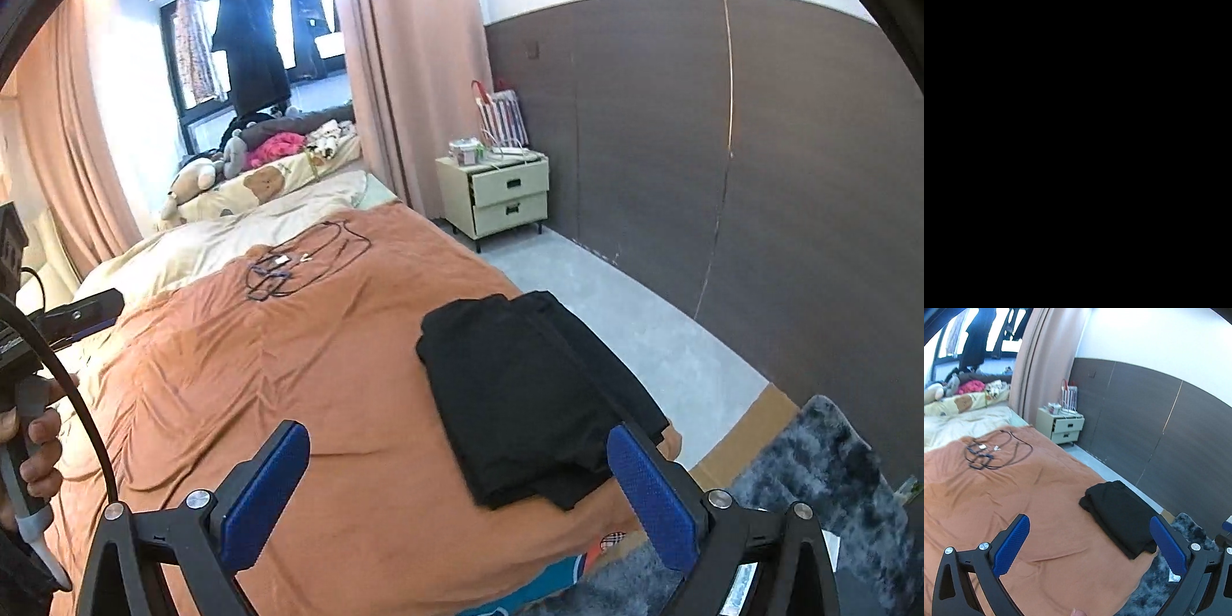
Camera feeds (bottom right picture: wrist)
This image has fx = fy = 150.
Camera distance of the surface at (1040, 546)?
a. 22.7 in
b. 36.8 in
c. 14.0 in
c.
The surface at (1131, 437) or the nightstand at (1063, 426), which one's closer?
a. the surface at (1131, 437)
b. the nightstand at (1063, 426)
a.
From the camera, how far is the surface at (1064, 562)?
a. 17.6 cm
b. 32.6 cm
b.
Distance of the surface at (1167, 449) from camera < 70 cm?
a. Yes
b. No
b.
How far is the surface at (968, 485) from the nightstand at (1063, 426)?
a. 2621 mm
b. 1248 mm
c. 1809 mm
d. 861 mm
b.
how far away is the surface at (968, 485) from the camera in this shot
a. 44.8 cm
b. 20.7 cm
a.
